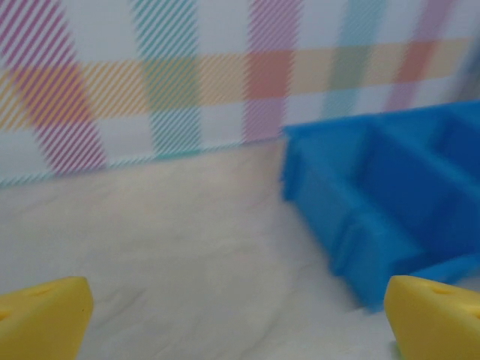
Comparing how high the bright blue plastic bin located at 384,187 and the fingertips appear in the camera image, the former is higher.
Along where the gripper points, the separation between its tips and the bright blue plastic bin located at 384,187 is 320 millimeters.
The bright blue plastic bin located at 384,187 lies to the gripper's right.
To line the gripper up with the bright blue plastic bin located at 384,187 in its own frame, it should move 222 millimeters right and 127 millimeters down.
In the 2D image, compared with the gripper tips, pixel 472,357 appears lower.
